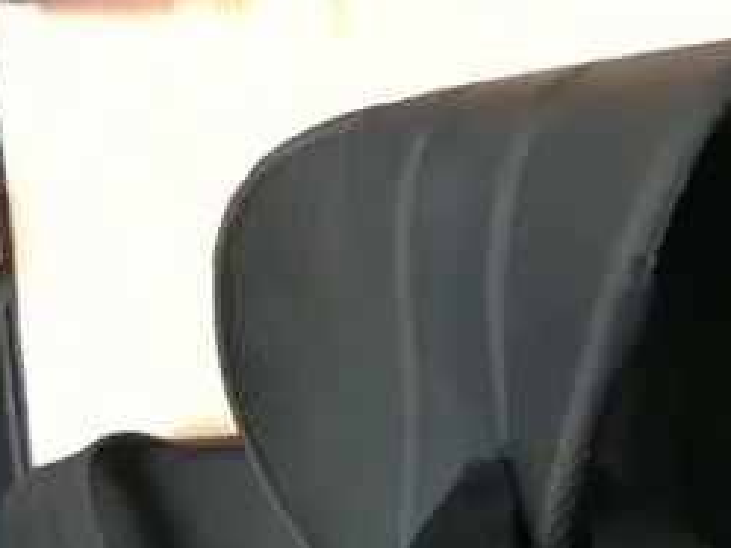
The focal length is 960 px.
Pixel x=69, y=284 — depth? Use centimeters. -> Close to 48.0cm.
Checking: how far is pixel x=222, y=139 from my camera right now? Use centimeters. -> Looks like 42.2cm.
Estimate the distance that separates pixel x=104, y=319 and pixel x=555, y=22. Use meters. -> About 0.257m apart.
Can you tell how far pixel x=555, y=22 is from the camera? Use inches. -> Depth: 13.1in.
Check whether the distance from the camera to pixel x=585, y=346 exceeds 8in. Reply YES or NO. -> NO
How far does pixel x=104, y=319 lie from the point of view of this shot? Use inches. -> About 18.3in.
